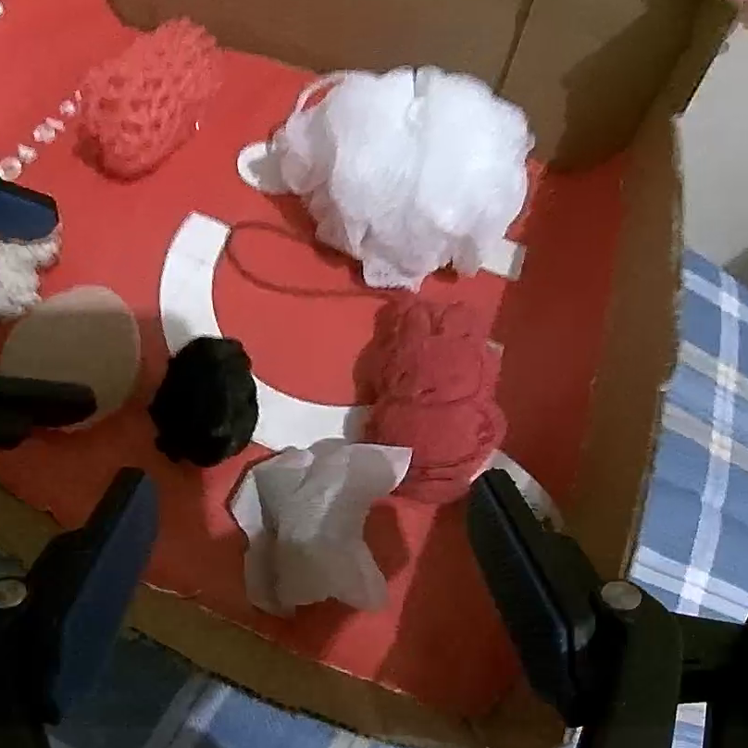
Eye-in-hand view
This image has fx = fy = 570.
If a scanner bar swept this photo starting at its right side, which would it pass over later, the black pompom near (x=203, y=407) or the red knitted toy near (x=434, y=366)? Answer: The black pompom
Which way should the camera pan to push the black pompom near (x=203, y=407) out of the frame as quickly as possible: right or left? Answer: Right
